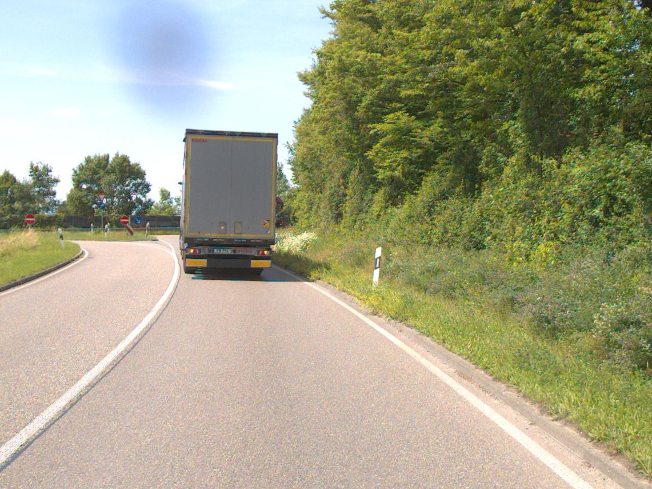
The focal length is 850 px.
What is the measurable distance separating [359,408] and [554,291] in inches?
248

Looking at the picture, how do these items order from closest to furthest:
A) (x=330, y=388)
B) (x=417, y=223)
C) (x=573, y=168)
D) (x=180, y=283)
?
(x=330, y=388)
(x=573, y=168)
(x=180, y=283)
(x=417, y=223)

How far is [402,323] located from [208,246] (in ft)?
46.1

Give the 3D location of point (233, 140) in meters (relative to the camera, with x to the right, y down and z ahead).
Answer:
(-2.51, -2.68, 22.98)

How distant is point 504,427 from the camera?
21.8 feet

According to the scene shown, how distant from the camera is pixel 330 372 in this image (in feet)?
29.9

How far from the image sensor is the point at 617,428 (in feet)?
19.5

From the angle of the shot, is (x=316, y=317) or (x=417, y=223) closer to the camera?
(x=316, y=317)

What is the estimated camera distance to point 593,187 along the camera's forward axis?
48.7ft

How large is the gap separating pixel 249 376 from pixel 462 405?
2.38 meters

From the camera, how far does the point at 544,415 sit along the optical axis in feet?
22.3

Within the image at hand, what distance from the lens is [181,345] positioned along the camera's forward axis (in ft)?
36.1

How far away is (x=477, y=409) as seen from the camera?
732 cm

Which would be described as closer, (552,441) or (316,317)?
(552,441)

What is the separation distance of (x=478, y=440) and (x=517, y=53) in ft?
46.2

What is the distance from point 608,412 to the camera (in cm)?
635

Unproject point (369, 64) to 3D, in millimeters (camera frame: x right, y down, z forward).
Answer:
(1912, -7529, 37154)

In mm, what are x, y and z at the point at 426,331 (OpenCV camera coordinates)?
(1389, 1150, 11757)

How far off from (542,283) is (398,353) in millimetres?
4656

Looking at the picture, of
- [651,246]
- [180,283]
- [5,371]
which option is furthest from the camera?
[180,283]

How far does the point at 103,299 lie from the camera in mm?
17529

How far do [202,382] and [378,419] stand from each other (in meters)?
2.10

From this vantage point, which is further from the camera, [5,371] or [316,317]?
[316,317]
